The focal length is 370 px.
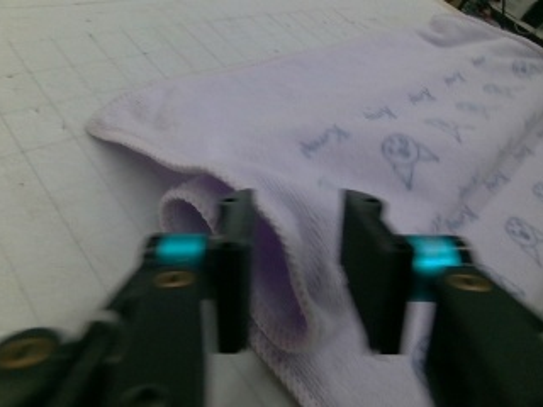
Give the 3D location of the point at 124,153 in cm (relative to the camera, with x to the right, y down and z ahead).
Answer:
(-6.2, -2.1, 15.3)

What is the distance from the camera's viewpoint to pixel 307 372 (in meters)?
0.098

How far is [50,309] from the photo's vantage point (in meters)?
0.109

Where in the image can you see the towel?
(343, 160)

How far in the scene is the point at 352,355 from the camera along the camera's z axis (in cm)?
10.5

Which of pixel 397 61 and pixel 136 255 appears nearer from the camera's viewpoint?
pixel 136 255

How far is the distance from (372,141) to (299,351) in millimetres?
107

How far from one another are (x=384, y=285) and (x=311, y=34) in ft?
0.828

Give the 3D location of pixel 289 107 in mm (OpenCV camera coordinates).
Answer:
(9, -48, 187)

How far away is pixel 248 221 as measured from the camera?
0.081 m

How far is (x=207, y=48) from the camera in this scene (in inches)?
8.87

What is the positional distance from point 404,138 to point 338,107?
0.037m

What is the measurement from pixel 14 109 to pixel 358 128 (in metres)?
0.151

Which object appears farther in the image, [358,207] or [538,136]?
[538,136]

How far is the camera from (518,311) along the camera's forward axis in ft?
0.199

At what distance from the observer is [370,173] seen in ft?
0.532

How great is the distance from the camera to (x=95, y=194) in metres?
0.138

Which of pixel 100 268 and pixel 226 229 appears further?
pixel 100 268
